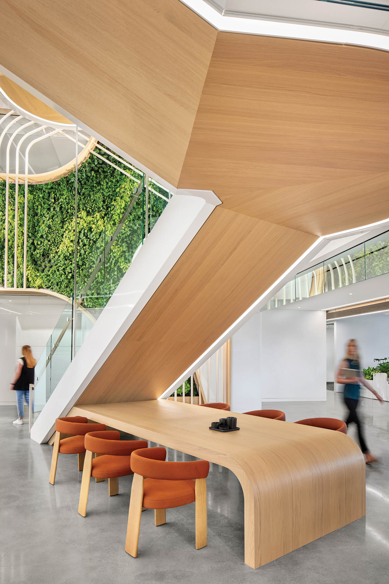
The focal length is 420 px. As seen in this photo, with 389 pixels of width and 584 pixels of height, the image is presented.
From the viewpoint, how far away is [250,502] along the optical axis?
3.28 metres

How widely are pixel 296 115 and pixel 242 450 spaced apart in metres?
2.73

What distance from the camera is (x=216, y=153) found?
3133 millimetres

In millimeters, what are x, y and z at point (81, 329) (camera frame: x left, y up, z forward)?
(1900, -630, 7020)

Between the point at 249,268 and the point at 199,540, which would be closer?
the point at 199,540

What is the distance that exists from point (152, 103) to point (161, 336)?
367cm

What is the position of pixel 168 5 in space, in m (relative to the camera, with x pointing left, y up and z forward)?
(0.13, 1.43, 2.10)

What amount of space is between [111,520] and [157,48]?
13.4 feet

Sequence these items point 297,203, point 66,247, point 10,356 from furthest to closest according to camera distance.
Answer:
point 66,247, point 10,356, point 297,203

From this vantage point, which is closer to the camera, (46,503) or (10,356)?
(46,503)

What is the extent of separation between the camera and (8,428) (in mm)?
8859

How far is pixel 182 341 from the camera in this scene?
6.17 m

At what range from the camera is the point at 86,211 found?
51.7 feet

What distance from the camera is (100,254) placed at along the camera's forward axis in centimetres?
666

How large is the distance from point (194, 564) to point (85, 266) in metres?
4.93

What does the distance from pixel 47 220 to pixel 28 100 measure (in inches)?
328

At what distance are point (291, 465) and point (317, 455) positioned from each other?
1.36ft

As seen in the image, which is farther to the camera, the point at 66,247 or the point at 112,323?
the point at 66,247

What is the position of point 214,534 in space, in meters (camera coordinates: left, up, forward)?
(-0.18, -2.23, 3.86)

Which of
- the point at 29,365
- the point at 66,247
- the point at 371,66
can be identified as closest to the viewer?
the point at 371,66

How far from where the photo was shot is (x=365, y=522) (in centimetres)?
412

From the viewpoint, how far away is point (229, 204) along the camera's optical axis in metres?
4.02

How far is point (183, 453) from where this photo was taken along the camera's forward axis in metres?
6.85
